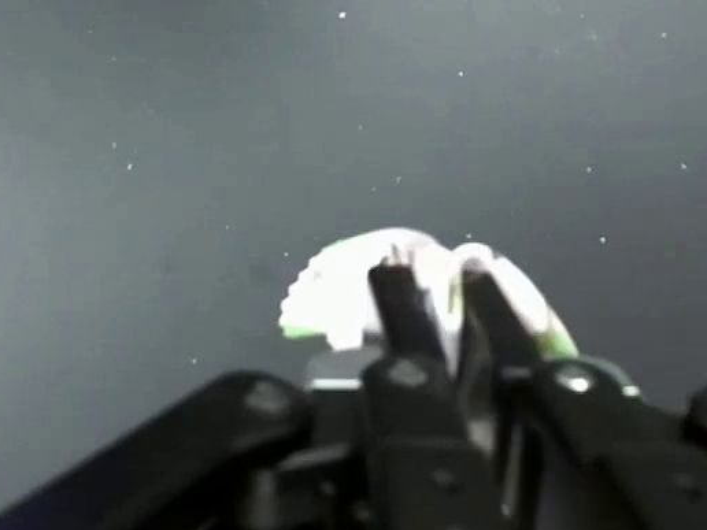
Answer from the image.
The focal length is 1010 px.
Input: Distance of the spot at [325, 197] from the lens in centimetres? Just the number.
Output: 45.4
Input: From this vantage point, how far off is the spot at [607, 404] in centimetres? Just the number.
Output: 12.7
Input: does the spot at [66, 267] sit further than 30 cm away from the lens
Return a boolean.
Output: true
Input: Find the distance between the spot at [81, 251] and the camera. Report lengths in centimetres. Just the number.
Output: 46.5
